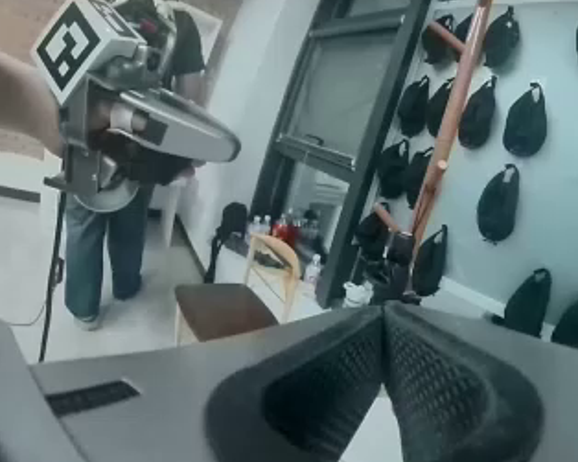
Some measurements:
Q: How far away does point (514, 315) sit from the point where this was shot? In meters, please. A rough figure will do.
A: 0.69 meters from the camera.
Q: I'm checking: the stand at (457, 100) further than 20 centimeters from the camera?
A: yes
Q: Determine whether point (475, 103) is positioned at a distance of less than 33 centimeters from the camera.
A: no
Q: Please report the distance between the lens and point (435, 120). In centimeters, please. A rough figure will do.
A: Estimated at 94 centimeters.
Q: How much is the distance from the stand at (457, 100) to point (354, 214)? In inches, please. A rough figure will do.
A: ~35 inches
